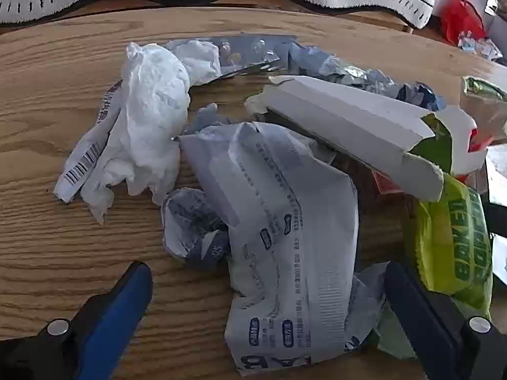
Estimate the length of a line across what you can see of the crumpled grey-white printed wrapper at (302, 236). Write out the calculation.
Actual span ~ 4.9 cm
Opposite edges: (230, 252), (358, 224)
Span in pixels = sqrt((358 - 230)**2 + (252 - 224)**2) = 131 px
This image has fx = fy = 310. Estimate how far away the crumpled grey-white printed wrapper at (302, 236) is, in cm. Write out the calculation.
Distance = focal length * actual span / span in pixels = 310 * 4.9 / 131 = 11.6 cm
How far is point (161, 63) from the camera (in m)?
0.162
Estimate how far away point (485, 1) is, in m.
1.667
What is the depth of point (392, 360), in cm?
12.3
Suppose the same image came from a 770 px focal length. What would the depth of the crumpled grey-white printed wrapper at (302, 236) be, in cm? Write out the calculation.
Distance = focal length * actual span / span in pixels = 770 * 4.9 / 131 = 28.8 cm
